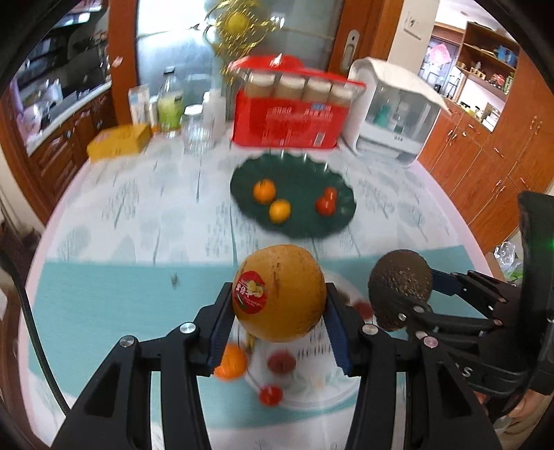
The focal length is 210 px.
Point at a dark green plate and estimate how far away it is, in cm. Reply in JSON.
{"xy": [294, 197], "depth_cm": 39.9}
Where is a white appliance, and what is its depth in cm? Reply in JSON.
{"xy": [394, 107], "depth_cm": 44.1}
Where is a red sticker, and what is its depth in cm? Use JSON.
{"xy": [251, 292], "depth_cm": 9.4}
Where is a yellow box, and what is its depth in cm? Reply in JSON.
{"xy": [117, 142], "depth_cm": 39.9}
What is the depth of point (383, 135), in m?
0.483
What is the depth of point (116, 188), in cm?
36.0
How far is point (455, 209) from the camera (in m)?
0.517
